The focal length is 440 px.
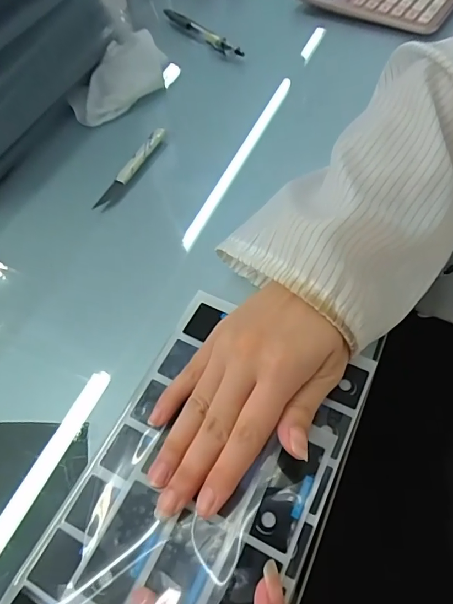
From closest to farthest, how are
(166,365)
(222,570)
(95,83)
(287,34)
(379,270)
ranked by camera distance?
(222,570) < (379,270) < (166,365) < (95,83) < (287,34)

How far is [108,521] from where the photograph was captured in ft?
0.807

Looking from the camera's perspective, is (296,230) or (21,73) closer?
(296,230)

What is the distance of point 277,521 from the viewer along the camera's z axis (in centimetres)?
24.0

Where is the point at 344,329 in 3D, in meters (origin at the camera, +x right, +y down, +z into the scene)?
(0.067, 0.016, 0.250)

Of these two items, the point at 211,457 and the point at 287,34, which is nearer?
the point at 211,457

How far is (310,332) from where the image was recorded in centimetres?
24.6

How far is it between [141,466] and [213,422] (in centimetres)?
5.7

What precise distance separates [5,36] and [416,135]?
35.5cm

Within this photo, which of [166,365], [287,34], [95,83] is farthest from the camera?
[287,34]

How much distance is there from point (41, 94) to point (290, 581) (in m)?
0.452

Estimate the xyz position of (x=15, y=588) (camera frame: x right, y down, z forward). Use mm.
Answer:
(-111, 151, 231)

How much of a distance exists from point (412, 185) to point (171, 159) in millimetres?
995

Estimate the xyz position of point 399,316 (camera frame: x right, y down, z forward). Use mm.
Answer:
(114, 9, 290)

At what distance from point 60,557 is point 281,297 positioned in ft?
0.623

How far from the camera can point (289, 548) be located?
233mm

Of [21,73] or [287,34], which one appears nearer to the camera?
[21,73]

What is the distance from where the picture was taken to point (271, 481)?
0.249 meters

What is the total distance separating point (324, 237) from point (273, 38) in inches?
27.89

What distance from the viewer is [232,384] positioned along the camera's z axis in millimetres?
245

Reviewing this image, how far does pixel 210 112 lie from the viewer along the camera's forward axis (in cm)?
100.4

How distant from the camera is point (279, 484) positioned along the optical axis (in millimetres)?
248

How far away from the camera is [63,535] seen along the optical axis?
245 mm
